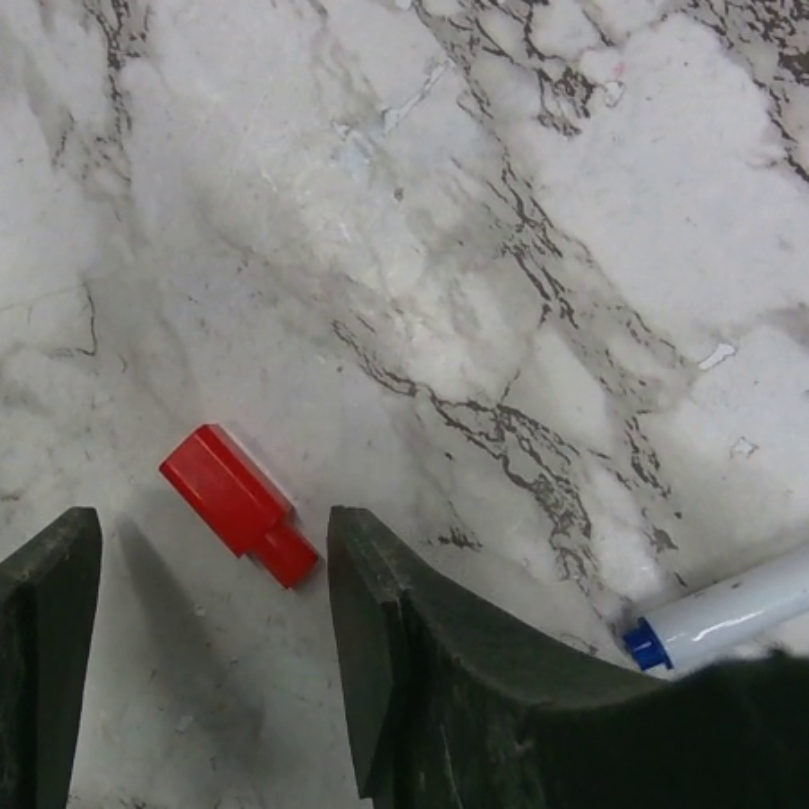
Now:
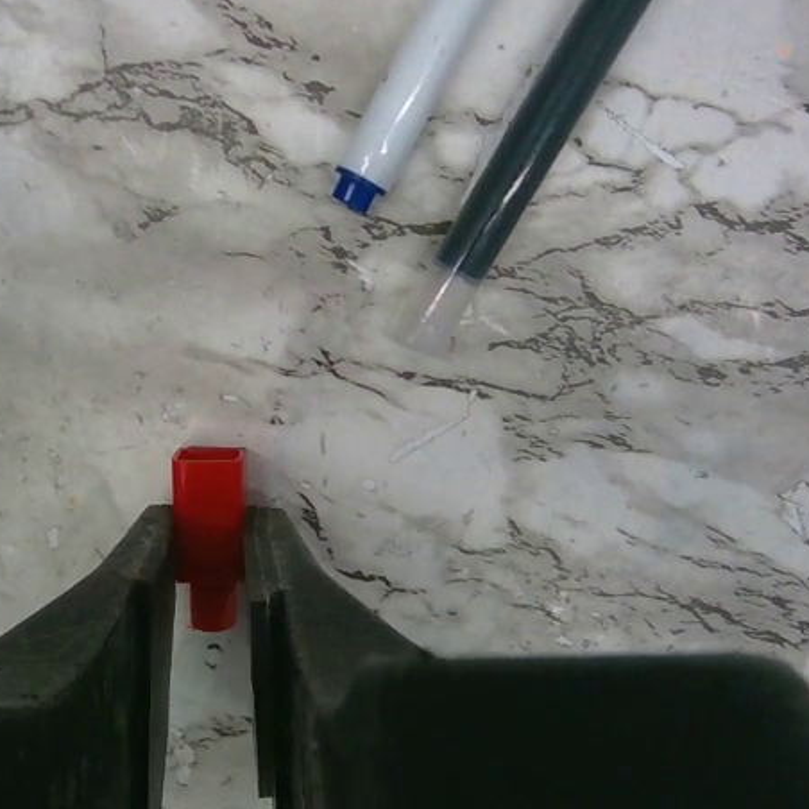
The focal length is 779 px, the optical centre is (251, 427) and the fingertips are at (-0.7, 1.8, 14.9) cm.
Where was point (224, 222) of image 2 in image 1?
[512, 585]
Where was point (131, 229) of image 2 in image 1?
[430, 536]
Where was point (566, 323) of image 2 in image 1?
out of view
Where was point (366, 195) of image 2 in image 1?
[653, 658]
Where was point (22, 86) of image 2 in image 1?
[422, 370]
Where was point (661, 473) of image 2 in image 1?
out of view
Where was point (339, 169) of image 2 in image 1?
[642, 619]
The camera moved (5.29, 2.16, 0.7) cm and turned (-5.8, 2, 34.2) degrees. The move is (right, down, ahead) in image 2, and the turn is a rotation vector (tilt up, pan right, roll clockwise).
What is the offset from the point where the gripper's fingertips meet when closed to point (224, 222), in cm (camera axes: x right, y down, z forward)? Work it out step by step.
In image 1: (512, 585)
Lens distortion: small
Without the rotation = (512, 585) rotated by (5.8, -2, -34.2) degrees = (502, 345)
Disparity in x = 502 - 224 = 278 px
Pixels from centre = 502 - 251 = 251 px
Depth = (focal length × move right - pixels from centre × move ahead) / disparity = (779 × 5.29 - 251 × 0.7) / 278 = (4120.91 - 175.7) / 278 = 3945.21 / 278 = 14.2 cm
Right of the camera = (x - centre x) × depth / focal length = (224 - 251) × 14.2 / 779 = -0.5 cm
Down from the camera = (y - centre y) × depth / focal length = (222 - 427) × 14.2 / 779 = -3.7 cm
Offset = (right, down, depth) - fingertips = (-0.5, -3.7, 14.2) - (-0.7, 1.8, 14.9) = (0.2, -5.5, -0.7) cm
If I closed now, would that point be between the fingertips? no
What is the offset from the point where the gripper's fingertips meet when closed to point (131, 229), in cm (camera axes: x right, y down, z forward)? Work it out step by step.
In image 1: (430, 536)
Lens distortion: small
Without the rotation = (430, 536) rotated by (5.8, -2, -34.2) degrees = (410, 350)
Disparity in x = 410 - 131 = 279 px
Pixels from centre = 410 - 251 = 159 px
Depth = (focal length × move right - pixels from centre × move ahead) / disparity = (779 × 5.29 - 159 × 0.7) / 279 = (4120.91 - 111.3) / 279 = 4009.61 / 279 = 14.4 cm
Right of the camera = (x - centre x) × depth / focal length = (131 - 251) × 14.4 / 779 = -2.2 cm
Down from the camera = (y - centre y) × depth / focal length = (229 - 427) × 14.4 / 779 = -3.7 cm
Offset = (right, down, depth) - fingertips = (-2.2, -3.7, 14.4) - (-0.7, 1.8, 14.9) = (-1.5, -5.5, -0.5) cm
If I closed now, would that point be between the fingertips? no
